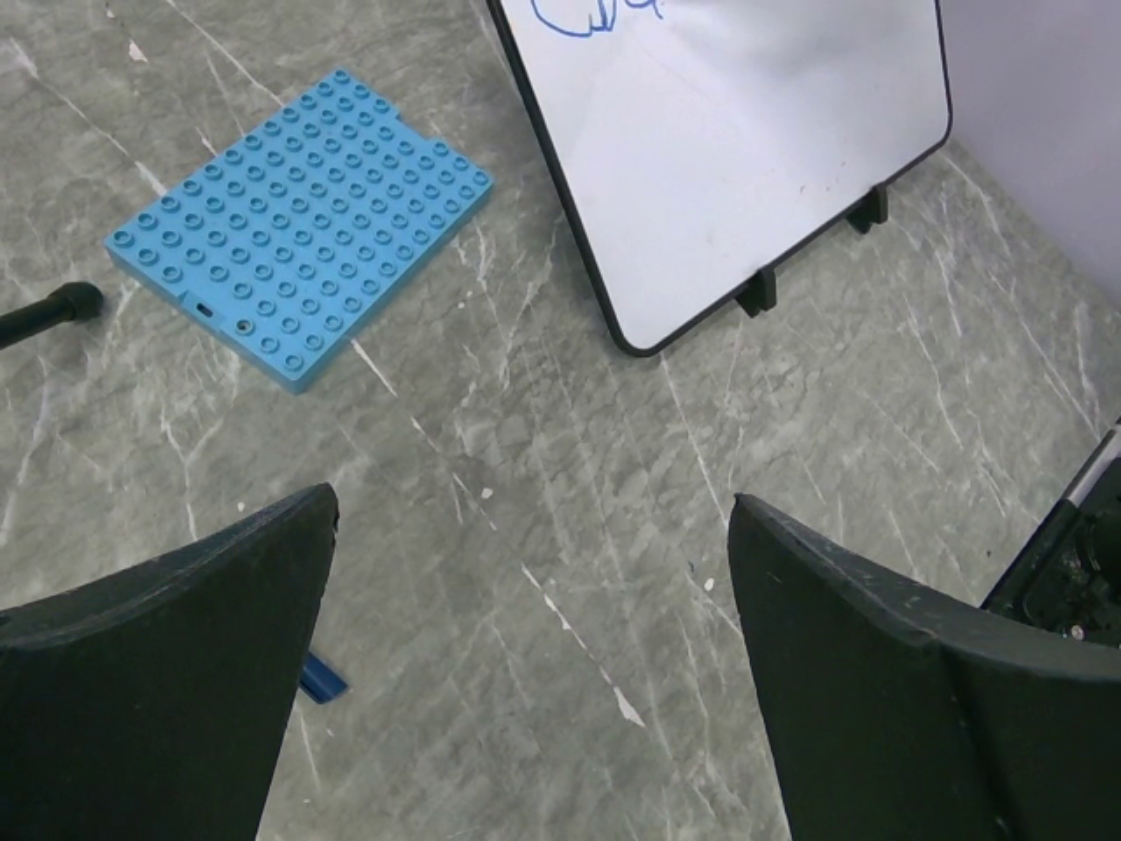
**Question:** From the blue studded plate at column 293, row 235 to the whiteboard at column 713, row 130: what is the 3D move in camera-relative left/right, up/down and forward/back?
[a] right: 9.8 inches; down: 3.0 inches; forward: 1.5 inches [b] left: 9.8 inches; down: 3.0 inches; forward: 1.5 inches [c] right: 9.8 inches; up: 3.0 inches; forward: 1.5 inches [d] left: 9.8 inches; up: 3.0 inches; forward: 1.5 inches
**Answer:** [c]

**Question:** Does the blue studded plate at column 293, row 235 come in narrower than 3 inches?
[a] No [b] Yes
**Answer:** [a]

